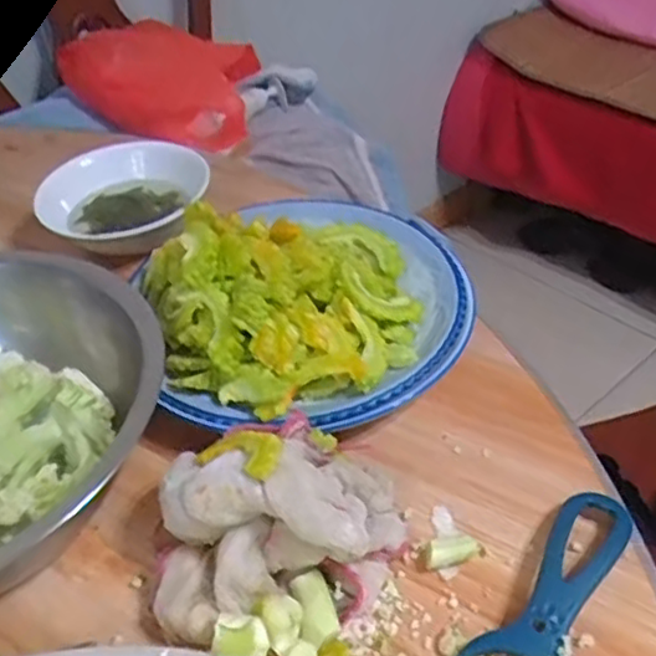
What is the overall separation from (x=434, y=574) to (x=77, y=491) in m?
0.20

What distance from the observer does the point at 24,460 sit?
18.16 inches

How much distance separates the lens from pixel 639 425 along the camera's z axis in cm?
86.0

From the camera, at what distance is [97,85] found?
97.4 cm

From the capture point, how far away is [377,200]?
1.04 m

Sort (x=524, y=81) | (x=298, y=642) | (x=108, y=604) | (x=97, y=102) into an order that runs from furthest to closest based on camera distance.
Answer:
(x=524, y=81), (x=97, y=102), (x=108, y=604), (x=298, y=642)

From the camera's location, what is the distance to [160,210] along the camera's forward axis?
0.69 meters

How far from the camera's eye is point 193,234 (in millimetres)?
504

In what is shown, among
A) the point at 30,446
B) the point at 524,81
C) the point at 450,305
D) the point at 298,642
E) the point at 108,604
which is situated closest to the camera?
the point at 298,642

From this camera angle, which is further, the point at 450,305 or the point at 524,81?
the point at 524,81

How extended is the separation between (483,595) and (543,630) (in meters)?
0.04

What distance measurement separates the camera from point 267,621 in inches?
14.25

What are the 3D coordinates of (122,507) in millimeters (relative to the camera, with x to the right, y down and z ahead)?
(-123, 108, 457)

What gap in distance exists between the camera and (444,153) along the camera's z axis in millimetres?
1834

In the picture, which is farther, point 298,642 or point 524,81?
point 524,81

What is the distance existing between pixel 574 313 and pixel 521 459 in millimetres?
1246

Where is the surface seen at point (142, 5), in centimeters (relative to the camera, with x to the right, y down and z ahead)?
(-28.7, -49.7, 118.4)

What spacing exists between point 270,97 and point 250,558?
80.1 centimetres

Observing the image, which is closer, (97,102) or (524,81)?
(97,102)

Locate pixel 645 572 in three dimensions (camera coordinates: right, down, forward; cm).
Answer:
(16.7, 12.8, 39.9)

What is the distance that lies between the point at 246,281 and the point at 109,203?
28.2 cm

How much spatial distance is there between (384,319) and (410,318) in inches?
0.92

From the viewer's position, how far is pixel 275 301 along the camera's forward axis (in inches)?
18.59
